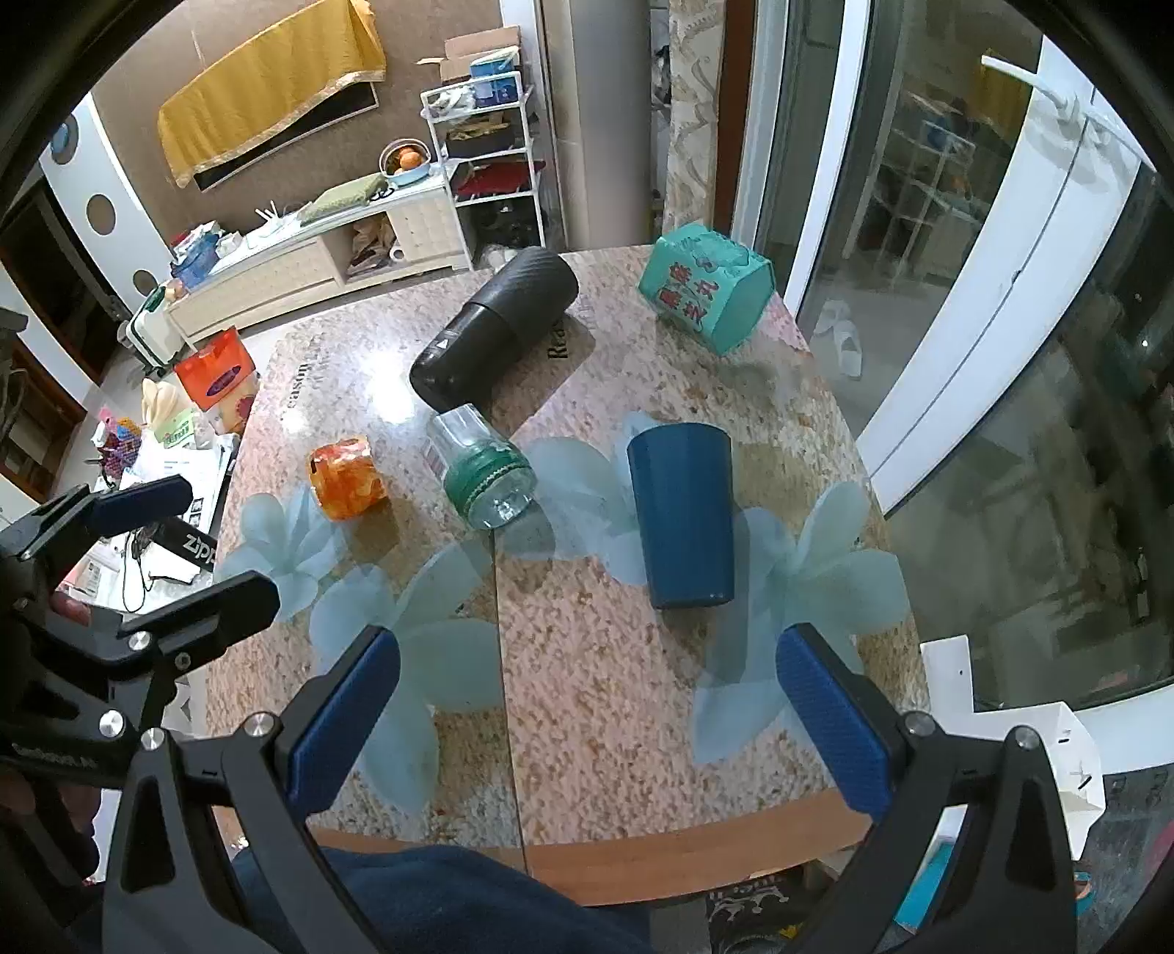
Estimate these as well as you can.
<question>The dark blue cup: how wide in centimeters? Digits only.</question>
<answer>5.9</answer>
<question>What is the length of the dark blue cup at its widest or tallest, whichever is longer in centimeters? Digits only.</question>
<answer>11.1</answer>
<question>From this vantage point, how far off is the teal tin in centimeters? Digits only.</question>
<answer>32.0</answer>
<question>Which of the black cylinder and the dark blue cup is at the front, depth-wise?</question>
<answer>dark blue cup</answer>
